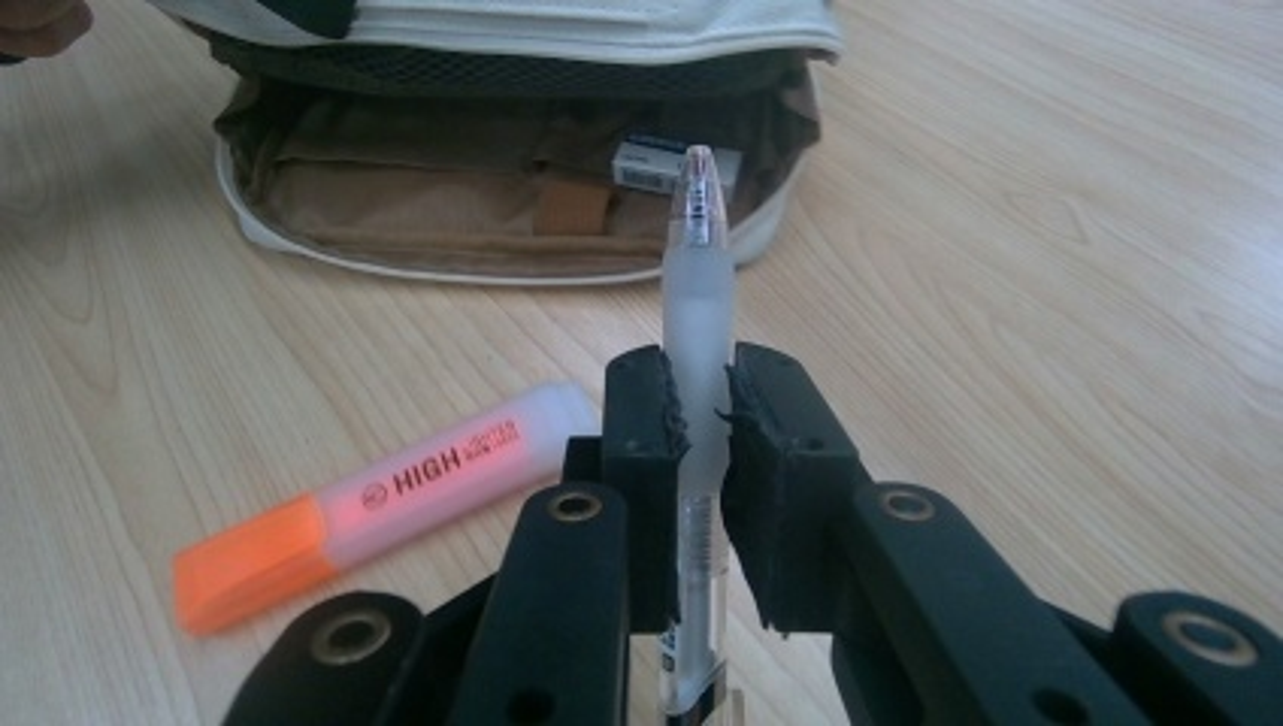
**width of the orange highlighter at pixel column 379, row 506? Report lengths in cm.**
2.2 cm

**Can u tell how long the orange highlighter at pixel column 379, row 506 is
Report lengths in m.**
0.119 m

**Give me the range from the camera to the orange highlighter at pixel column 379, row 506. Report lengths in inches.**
7.0 in

